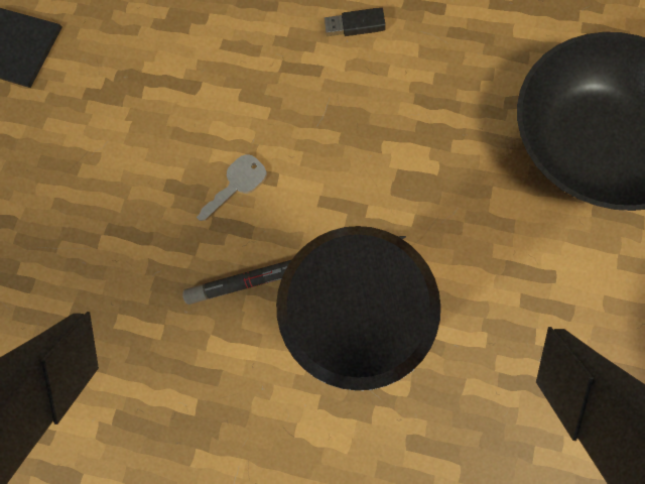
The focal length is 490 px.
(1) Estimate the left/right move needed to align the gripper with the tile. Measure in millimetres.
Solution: 210 mm left
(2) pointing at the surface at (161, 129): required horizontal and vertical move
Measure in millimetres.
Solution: 107 mm left and 18 mm up
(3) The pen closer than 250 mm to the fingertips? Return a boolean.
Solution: true
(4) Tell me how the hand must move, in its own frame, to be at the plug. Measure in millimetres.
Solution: 21 mm right, 84 mm up and 259 mm forward
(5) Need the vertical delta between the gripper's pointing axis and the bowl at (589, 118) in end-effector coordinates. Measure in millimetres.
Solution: 27 mm up
